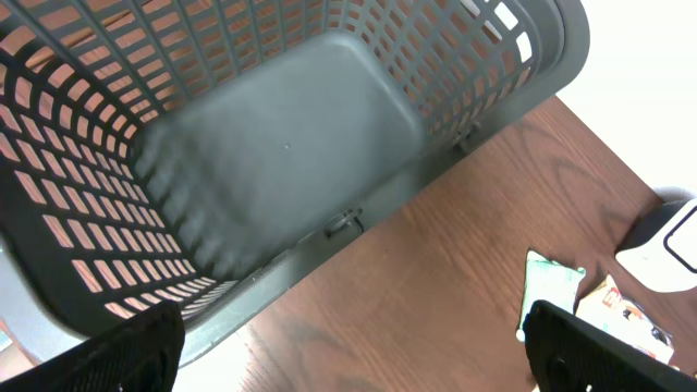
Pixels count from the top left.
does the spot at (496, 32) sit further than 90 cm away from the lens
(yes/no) No
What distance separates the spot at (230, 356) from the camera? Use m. 0.440 m
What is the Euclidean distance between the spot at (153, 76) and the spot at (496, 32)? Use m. 0.365 m
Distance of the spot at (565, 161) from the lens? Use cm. 57.4 cm
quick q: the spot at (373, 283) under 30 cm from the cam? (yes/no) No
